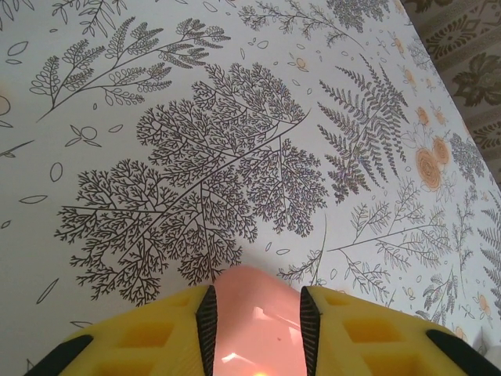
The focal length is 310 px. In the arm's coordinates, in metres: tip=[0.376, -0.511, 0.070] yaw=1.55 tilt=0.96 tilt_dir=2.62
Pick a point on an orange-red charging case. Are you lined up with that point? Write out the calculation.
Orange-red charging case: at (254, 321)
Where the gripper would land if it went straight down: (214, 300)
Gap right in the picture ≈ 0.014 m
Gap up in the picture ≈ -0.009 m
Picture right, in the arm's axes = (cos(yaw), sin(yaw)) = (cos(1.55), sin(1.55)) = (0.021, 1.000)
Picture up, in the arm's axes = (-sin(yaw), cos(yaw)) = (-1.000, 0.021)
Move = gap right × picture right + gap up × picture up = 0.014 × (0.021, 1.000) + (-0.009) × (-1.000, 0.021) = (0.009, 0.014) m
Target = tip + move = (0.376, -0.511) + (0.009, 0.014) = (0.385, -0.497) m
Distance to move = √(0.009² + 0.014²) = 0.017 m
Lined up (within 0.02 m)? 0.017 < 0.02, so yes
